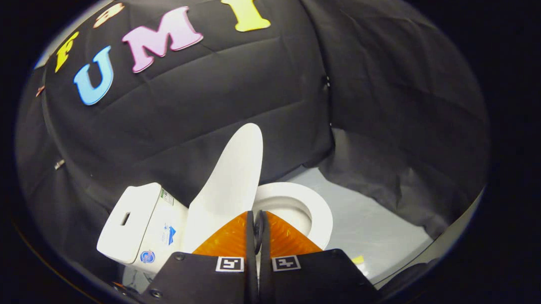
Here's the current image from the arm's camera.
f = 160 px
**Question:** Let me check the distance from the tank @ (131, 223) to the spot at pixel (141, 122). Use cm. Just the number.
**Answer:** 56.7

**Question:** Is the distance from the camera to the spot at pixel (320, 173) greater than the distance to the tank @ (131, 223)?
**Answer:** yes

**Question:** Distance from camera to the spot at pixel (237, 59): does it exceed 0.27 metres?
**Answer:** yes

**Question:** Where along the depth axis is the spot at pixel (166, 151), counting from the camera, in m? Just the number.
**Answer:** 0.722

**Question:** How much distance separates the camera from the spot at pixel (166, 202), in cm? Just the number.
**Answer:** 43.0

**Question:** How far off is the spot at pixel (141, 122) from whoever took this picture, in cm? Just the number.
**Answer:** 60.6

